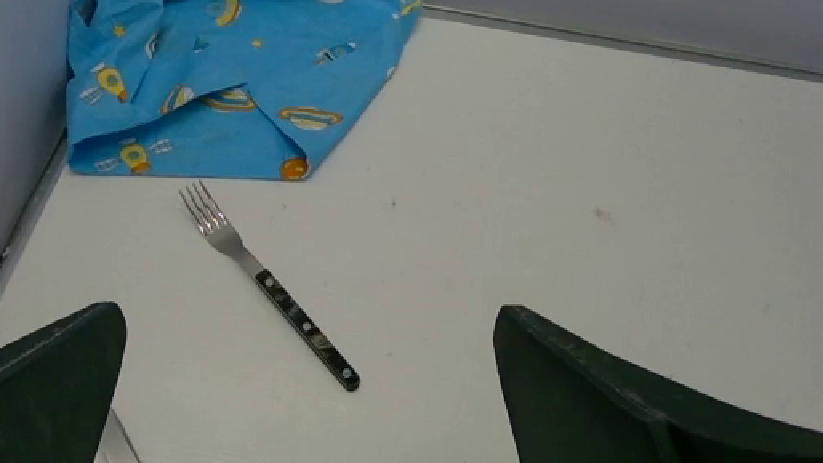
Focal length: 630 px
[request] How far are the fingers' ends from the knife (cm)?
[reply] I estimate 31.1 cm.
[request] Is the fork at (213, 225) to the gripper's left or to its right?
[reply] Confirmed: left.
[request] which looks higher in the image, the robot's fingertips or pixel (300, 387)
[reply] In the image, the robot's fingertips appear higher than pixel (300, 387).
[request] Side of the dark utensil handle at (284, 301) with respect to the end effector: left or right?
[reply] Pretty sure it's left.
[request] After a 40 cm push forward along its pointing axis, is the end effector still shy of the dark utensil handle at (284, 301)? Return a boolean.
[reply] False
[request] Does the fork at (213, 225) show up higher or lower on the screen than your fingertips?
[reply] In the photo, the fork at (213, 225) appears higher than the fingertips.
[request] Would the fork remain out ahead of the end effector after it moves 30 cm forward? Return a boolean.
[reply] False
